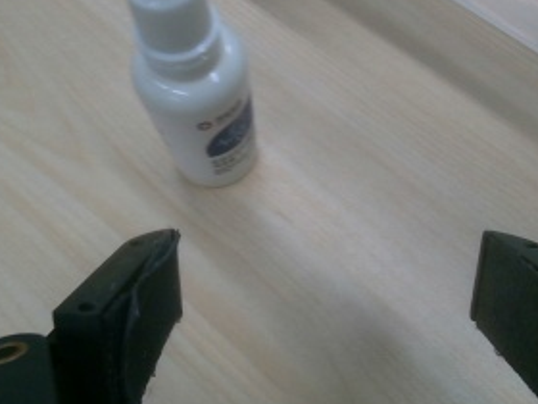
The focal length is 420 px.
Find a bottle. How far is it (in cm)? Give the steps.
Location: (198, 101)
Edge pixels: (138, 94), (249, 82)
Size in the image = sqrt((249 - 138)**2 + (94 - 82)**2) = 112 px
Physical size ~ 2.8 cm
Depth = focal length * physical size / size in the image = 420 * 2.8 / 112 = 10.5 cm
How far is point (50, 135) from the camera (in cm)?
15.5
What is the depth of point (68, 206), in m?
0.147
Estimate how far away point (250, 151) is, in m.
0.139
